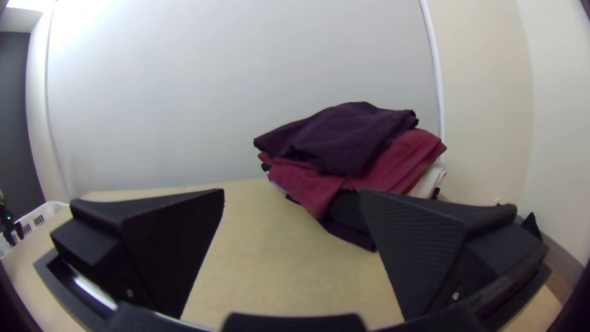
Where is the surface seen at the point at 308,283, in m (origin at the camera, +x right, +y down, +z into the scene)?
(0.016, 0.166, 0.206)

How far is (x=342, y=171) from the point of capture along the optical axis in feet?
0.896

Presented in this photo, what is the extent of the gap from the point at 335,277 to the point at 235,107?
20.50 inches

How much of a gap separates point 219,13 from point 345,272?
0.702 m

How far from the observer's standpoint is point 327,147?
28.3cm

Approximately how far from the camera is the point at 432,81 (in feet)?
1.992

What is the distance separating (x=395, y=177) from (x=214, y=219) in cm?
21.9

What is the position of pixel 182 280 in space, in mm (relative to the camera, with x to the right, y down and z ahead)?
(-43, 54, 59)

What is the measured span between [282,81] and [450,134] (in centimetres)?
60.8

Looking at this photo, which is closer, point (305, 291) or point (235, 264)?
point (305, 291)

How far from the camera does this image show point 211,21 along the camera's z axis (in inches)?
21.23

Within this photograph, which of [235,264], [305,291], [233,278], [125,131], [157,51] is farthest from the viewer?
[125,131]

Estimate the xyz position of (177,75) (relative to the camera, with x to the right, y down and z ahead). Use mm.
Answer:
(-373, -207, 569)

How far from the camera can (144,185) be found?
2.087ft

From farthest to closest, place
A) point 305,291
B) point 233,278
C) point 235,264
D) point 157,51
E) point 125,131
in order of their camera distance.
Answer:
1. point 125,131
2. point 157,51
3. point 235,264
4. point 233,278
5. point 305,291

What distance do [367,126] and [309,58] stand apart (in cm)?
37.2

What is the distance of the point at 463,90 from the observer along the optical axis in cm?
51.0

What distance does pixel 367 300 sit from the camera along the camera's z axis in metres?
0.163

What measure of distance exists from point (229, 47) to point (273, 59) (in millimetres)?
141

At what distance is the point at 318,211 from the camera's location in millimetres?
291

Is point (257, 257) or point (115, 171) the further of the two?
point (115, 171)

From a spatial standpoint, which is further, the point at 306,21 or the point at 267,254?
the point at 306,21

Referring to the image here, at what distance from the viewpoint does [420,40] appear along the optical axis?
578mm
